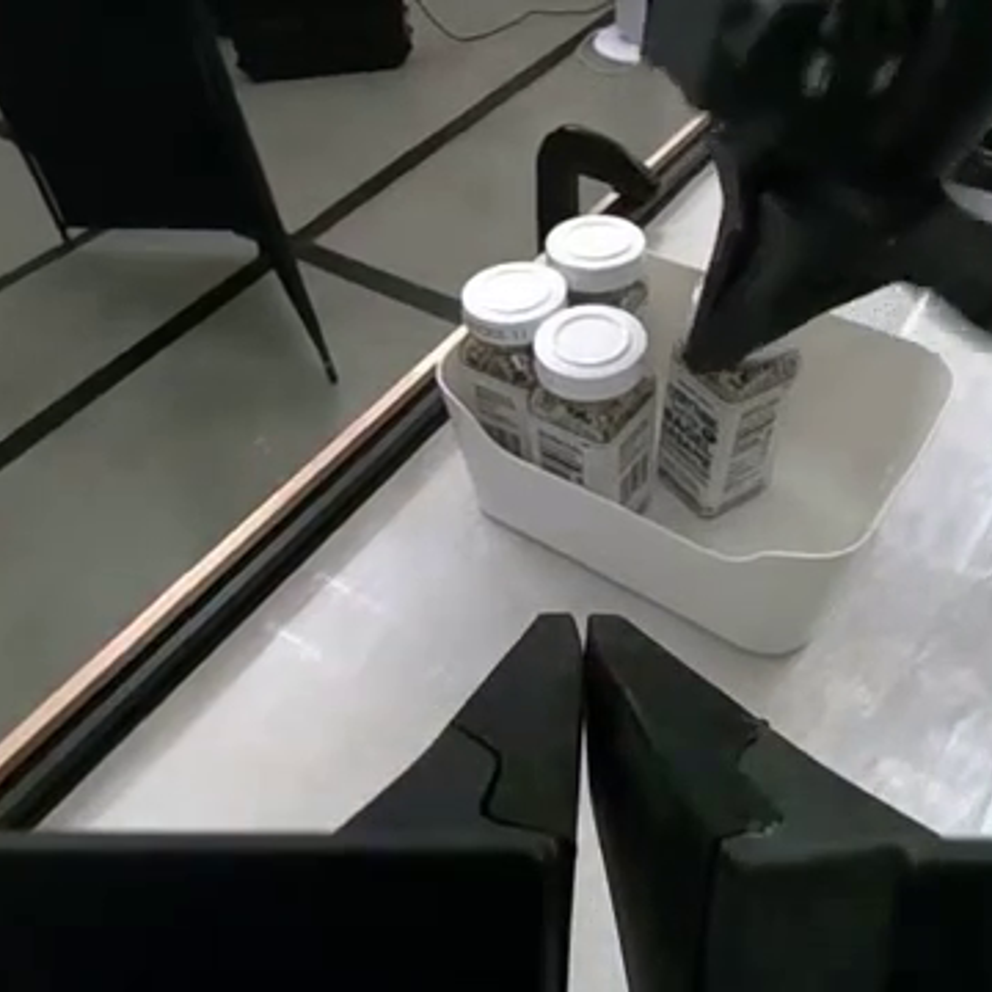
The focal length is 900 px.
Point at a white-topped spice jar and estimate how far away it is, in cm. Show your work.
Location: (593, 403)
Opposite edges: (593, 307), (593, 491)
Span in pixels = 491 - 307 = 184 px
True span ≈ 7.5 cm
Distance = focal length · true span / span in pixels = 900 · 7.5 / 184 = 36.7 cm
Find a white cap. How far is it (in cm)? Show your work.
Location: (593, 334)
Opposite edges: (535, 354), (643, 354)
Span in pixels = 643 - 535 = 108 px
True span ≈ 4.1 cm
Distance = focal length · true span / span in pixels = 900 · 4.1 / 108 = 34.2 cm
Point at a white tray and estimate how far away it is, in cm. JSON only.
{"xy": [739, 569], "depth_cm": 33.7}
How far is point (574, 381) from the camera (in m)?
0.336
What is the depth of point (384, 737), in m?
0.368
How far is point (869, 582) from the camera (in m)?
0.398
